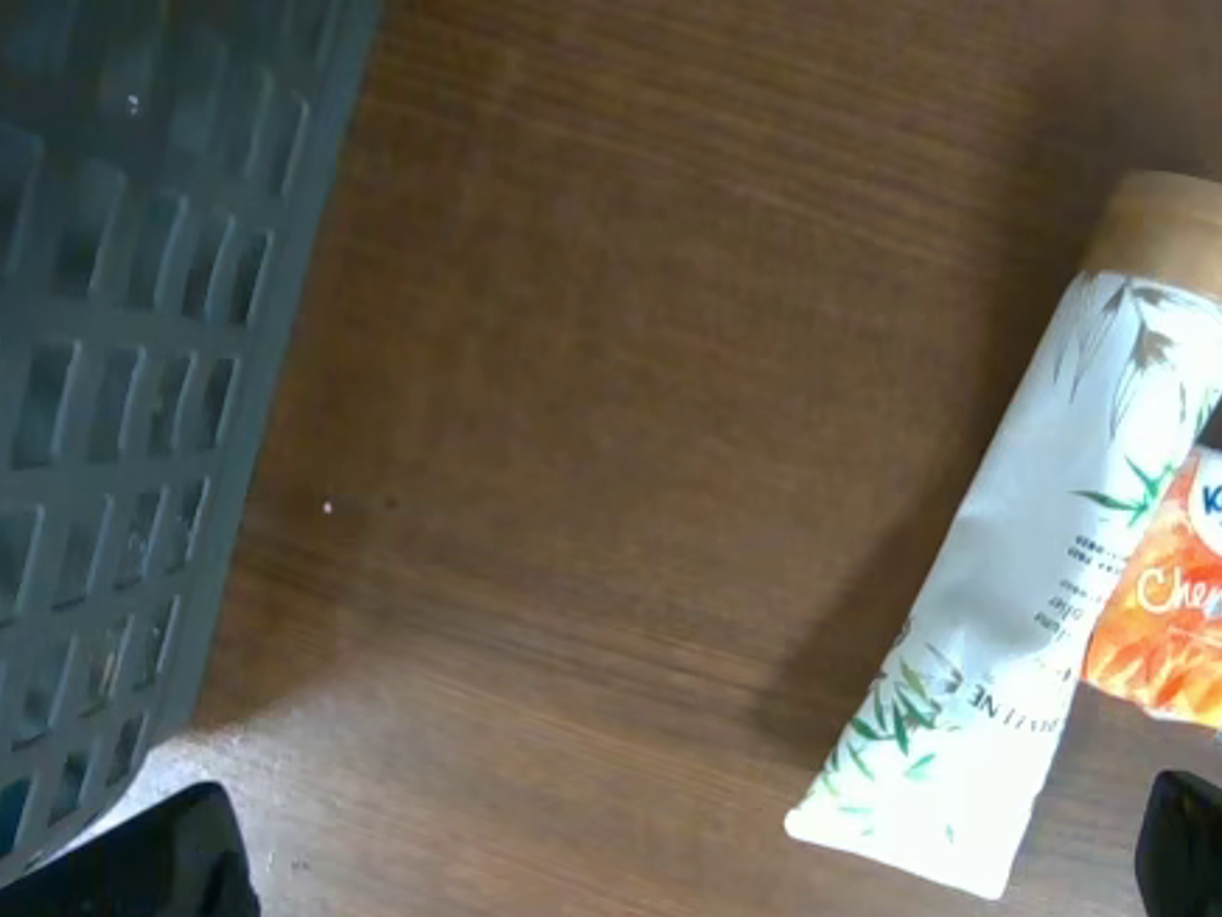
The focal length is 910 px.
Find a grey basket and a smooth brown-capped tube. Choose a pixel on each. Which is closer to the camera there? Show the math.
Grey basket: pixel (68, 152), depth ≈ 17.3 cm
Smooth brown-capped tube: pixel (1189, 234), depth ≈ 23.2 cm
Depths: 17.3 < 23.2
Answer: grey basket
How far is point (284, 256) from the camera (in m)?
0.280
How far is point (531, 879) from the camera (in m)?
0.309
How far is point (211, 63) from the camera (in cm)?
20.9
